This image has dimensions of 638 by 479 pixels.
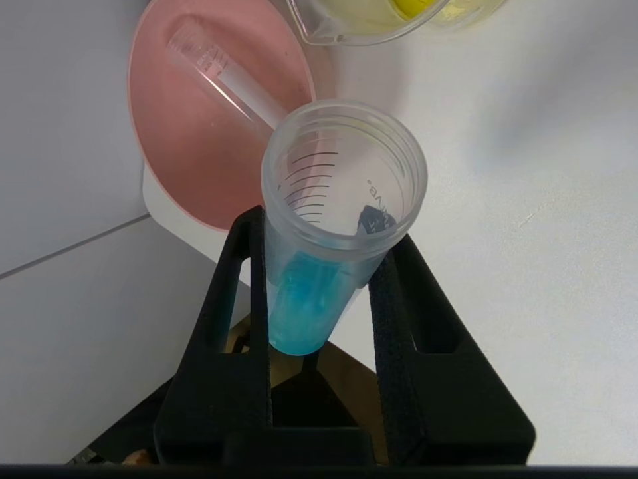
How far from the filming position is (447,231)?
29.1 cm

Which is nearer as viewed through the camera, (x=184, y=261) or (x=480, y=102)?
(x=480, y=102)

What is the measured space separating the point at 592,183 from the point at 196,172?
246mm

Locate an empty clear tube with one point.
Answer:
(224, 83)

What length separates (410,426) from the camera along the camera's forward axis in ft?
0.238

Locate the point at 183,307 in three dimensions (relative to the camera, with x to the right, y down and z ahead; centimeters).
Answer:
(-20.3, 10.2, 62.7)

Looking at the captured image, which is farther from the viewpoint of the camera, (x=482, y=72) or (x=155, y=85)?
(x=155, y=85)

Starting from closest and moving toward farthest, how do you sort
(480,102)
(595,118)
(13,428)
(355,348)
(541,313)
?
(595,118) < (480,102) < (541,313) < (355,348) < (13,428)

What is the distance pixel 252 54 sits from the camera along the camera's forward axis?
285mm

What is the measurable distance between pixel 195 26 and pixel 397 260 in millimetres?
230

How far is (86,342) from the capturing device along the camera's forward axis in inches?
18.12

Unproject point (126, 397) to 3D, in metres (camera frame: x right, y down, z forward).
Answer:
(-0.282, 0.231, 0.603)

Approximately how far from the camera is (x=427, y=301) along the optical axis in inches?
3.68

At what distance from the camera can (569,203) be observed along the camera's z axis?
0.251m

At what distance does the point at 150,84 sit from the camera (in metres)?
0.283

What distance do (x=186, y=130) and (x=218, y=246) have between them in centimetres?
12.9

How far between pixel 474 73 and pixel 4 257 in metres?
0.360

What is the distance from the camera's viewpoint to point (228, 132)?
0.321 metres
